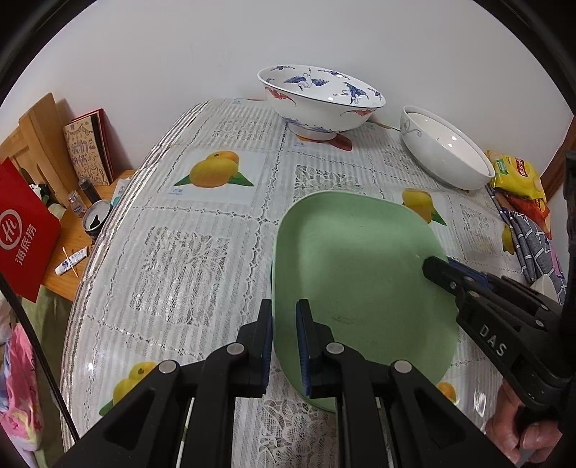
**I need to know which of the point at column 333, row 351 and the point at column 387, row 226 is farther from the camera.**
the point at column 387, row 226

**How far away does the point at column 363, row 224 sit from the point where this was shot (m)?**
about 0.170 metres

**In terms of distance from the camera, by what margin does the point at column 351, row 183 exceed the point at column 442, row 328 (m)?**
about 0.107 metres

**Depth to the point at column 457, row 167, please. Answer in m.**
about 0.219 metres

